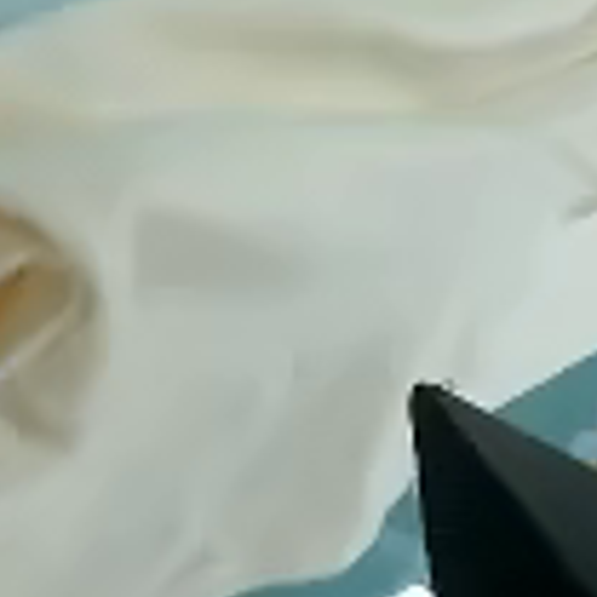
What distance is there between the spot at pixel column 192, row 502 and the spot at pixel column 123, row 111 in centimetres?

~12.4 cm.

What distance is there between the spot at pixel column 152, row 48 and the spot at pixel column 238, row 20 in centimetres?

~2.0 cm.

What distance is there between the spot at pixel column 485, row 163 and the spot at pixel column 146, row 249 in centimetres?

~11.4 cm.

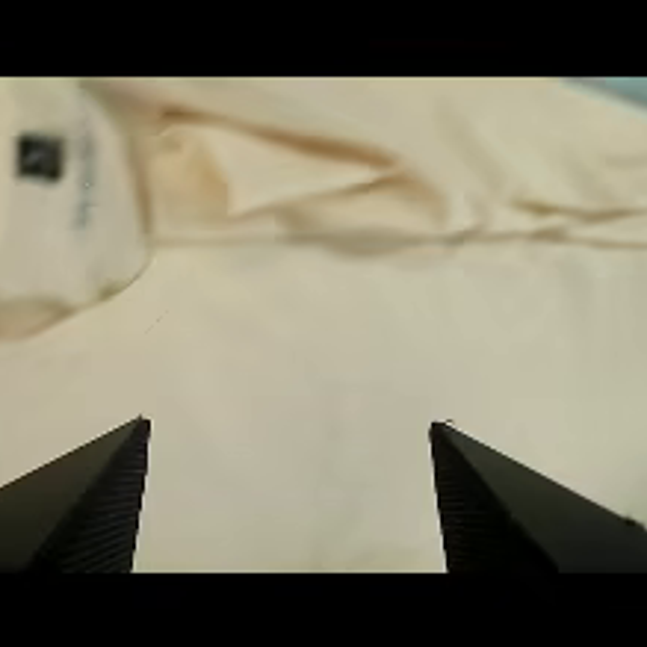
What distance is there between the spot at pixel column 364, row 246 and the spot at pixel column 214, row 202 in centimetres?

~9.2 cm.

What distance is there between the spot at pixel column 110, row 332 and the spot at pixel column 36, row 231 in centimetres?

~5.4 cm.

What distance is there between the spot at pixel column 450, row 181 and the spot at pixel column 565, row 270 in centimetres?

~12.9 cm.

